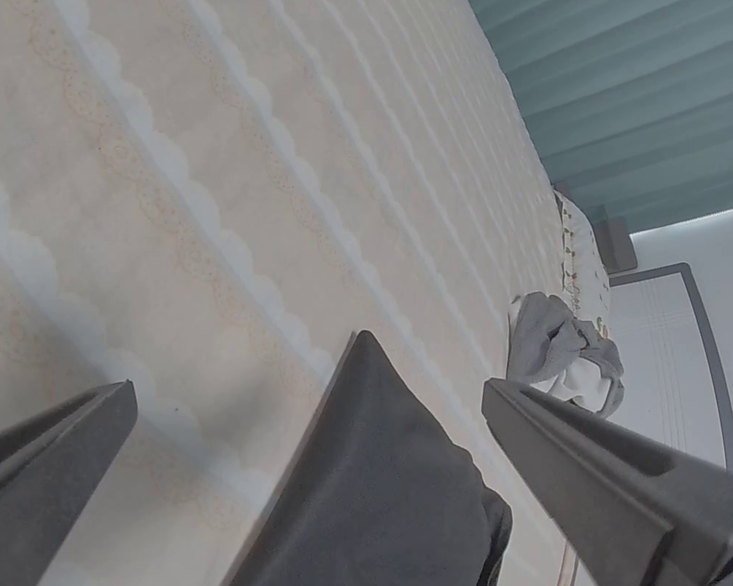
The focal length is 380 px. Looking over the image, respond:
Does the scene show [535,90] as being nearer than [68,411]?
No

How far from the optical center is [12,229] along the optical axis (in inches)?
3.75

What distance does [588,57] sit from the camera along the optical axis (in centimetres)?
119.1

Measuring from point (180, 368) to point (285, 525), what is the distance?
0.093 metres

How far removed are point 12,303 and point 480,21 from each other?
1637mm

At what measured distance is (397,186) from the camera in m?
0.318

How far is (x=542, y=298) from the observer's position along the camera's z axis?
57.2 cm

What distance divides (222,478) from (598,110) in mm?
1738

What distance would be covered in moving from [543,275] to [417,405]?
2.123 ft

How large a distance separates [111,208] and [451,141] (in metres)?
0.428

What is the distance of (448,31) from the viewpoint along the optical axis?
59.0 cm

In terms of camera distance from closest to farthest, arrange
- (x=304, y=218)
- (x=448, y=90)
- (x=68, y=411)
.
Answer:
(x=68, y=411) < (x=304, y=218) < (x=448, y=90)

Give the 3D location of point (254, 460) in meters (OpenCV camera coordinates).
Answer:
(-0.051, 0.082, 0.176)

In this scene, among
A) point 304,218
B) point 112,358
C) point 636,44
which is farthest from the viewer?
point 636,44

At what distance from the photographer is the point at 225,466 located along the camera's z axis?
0.531 feet

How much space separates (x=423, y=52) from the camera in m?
0.448

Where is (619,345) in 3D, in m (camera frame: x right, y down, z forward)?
(0.884, 0.217, 1.248)

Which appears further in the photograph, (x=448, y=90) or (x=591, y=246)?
(x=591, y=246)

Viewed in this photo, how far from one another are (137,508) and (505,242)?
0.579m

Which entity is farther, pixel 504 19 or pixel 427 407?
pixel 504 19

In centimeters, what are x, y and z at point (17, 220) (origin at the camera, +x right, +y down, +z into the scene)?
(-12.0, -1.9, 9.7)

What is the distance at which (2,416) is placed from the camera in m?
0.089

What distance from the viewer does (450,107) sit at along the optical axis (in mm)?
488
